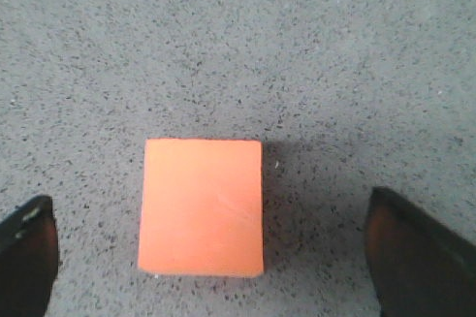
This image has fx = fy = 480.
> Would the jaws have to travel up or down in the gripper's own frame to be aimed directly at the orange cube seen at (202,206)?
Down.
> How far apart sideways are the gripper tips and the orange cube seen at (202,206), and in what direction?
8 millimetres to the left.
